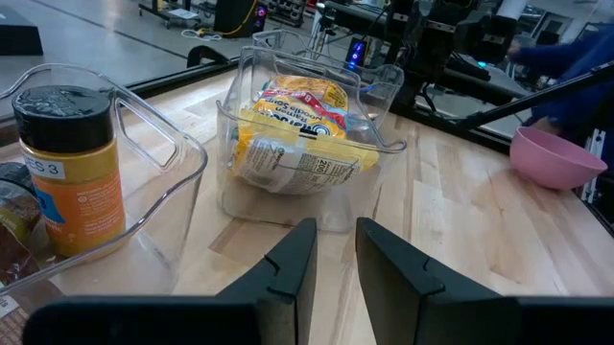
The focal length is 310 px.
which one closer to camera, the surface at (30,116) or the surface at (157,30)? The surface at (30,116)
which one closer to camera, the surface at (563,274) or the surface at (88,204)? The surface at (88,204)
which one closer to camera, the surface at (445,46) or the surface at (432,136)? The surface at (445,46)
